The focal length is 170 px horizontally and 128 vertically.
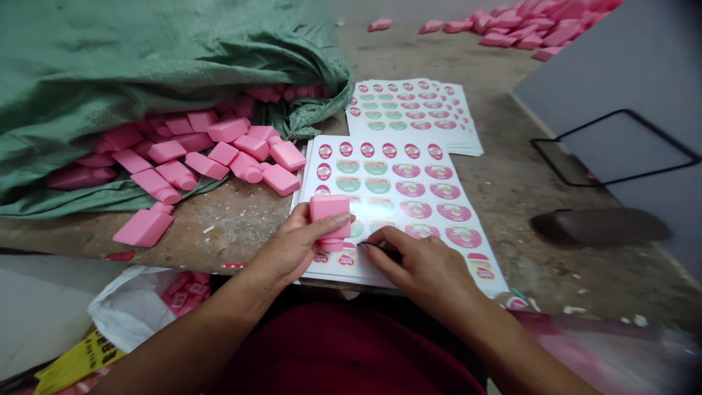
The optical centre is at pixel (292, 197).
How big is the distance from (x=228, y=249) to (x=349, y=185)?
0.235 meters

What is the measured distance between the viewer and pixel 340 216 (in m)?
0.181

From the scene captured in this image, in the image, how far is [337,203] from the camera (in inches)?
7.50

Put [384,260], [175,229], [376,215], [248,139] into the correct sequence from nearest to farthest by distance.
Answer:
1. [384,260]
2. [376,215]
3. [175,229]
4. [248,139]

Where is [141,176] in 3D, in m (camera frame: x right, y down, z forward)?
(-0.245, -0.045, 0.278)

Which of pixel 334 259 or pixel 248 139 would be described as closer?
pixel 334 259

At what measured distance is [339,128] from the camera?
1.289ft

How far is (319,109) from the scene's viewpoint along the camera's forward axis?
0.329m

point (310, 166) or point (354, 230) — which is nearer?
point (354, 230)

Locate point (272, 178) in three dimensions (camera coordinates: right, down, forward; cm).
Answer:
(-3.3, -4.1, 28.8)

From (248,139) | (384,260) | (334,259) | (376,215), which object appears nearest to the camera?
(384,260)

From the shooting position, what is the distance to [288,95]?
0.388m

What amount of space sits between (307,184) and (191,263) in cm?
23.8

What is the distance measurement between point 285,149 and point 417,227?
260mm

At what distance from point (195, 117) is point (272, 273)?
1.124ft

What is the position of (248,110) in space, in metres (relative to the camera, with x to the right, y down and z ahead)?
(-0.103, -0.269, 0.400)

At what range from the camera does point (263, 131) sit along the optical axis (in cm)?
32.5

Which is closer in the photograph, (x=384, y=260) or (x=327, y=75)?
(x=384, y=260)

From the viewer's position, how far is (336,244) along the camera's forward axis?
0.654ft

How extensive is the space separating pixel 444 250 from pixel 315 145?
282 mm

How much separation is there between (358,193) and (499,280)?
0.703 feet

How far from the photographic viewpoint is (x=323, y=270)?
0.720 ft

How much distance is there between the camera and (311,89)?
373 mm
